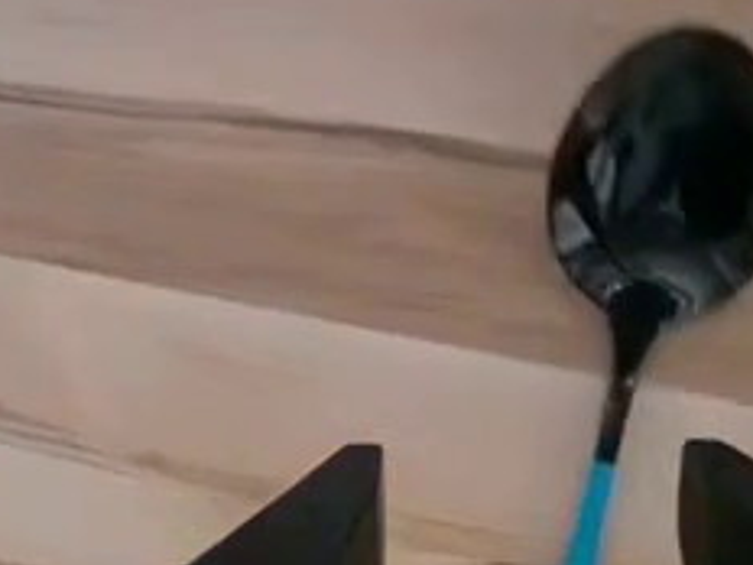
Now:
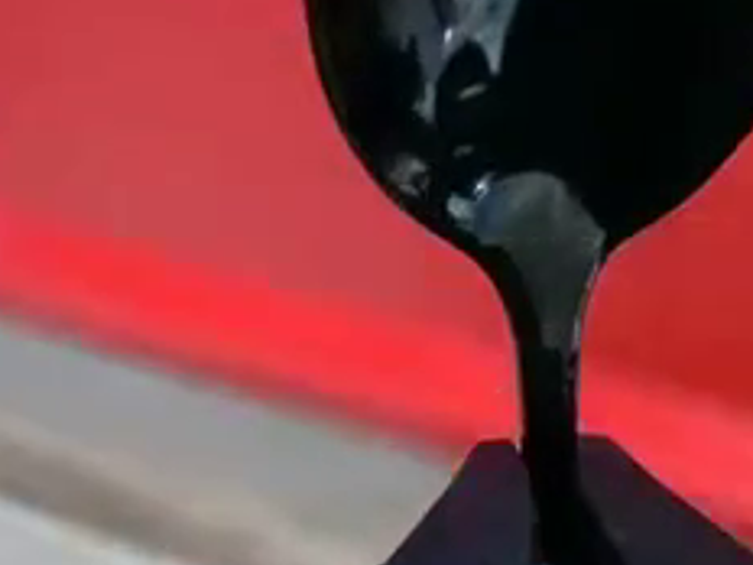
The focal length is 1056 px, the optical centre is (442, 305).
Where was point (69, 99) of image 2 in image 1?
out of view
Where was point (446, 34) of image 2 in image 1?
moved
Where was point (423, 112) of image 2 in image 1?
moved
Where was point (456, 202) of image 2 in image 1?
moved
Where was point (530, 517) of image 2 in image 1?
on the gripper
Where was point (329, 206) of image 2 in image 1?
out of view
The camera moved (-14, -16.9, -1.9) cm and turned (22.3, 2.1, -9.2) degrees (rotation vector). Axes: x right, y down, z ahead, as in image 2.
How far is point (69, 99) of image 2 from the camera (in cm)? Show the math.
In image 1: out of view, so can't triangulate
Depth ≈ 26.5 cm
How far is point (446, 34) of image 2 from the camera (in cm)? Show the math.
In image 1: it moved, so can't triangulate
Depth ≈ 9.6 cm
